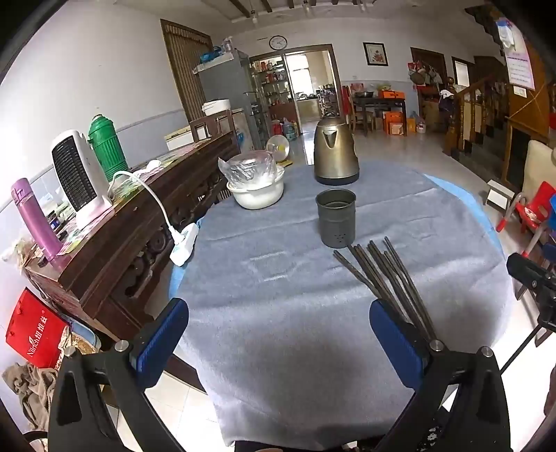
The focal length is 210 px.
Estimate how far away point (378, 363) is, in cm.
23.1
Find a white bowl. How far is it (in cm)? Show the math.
Position in the image: (253, 200)
Edges: (234, 197), (283, 187)
Span in the image = √((283 - 234)² + (197 - 187)²) = 50 px
Real span ≈ 15.0 cm
Depth = focal length · real span / span in the image = 210 · 15.0 / 50 = 63.0 cm
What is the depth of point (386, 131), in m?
3.508
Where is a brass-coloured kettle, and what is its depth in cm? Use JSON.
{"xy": [336, 163], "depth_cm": 61.7}
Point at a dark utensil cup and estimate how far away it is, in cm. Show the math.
Position in the image: (338, 231)
Edges: (335, 188), (335, 248)
Span in the image = 248 - 188 = 60 px
Real span ≈ 12.4 cm
Depth = focal length · real span / span in the image = 210 · 12.4 / 60 = 43.4 cm
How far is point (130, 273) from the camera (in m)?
0.399
